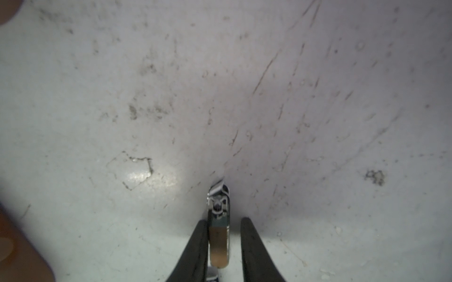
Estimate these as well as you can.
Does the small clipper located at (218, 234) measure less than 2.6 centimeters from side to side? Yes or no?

yes

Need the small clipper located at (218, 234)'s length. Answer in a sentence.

The estimated length of the small clipper located at (218, 234) is 5.3 centimeters.

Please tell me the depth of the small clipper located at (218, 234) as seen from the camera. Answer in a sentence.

Measured from the camera, the small clipper located at (218, 234) is 8.9 centimeters away.

